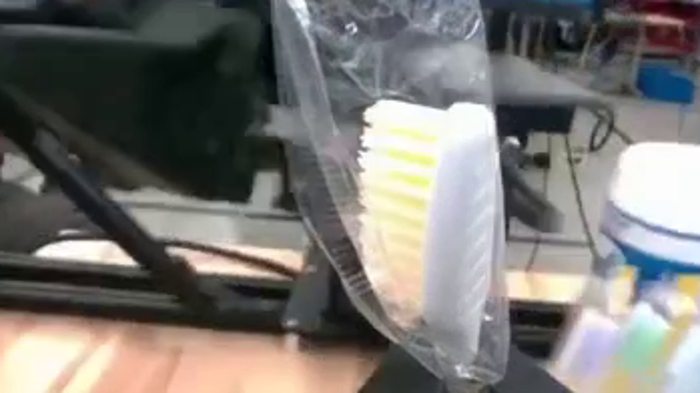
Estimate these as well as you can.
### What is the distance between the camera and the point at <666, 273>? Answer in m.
The point at <666, 273> sits about 0.402m away.

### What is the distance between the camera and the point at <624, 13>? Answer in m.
The point at <624, 13> sits about 5.334m away.

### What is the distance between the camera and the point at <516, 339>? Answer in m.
The point at <516, 339> sits about 0.570m away.

